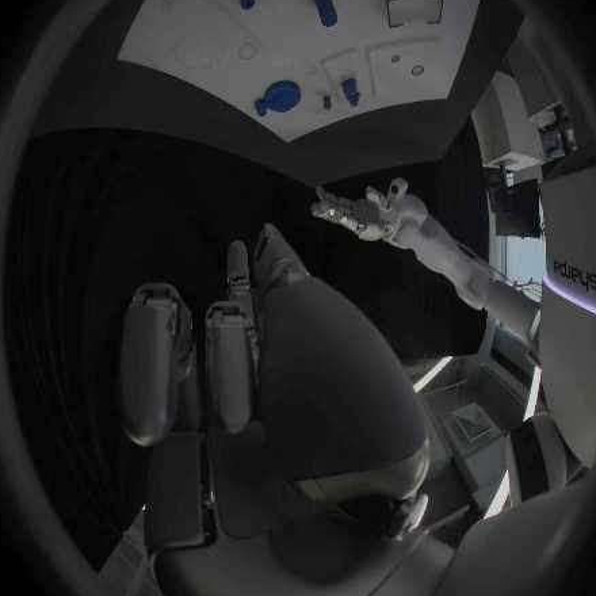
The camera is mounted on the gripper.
| distance the surface at 335,145 to the surface at 348,182 | 42.2 centimeters. |
| distance the surface at 442,128 to the surface at 306,140 | 38.7 centimeters. |
| distance the surface at 266,141 to the surface at 293,152 | 10.5 centimeters. |
| the surface at 362,104 z distance from camera | 27.4 centimeters. |
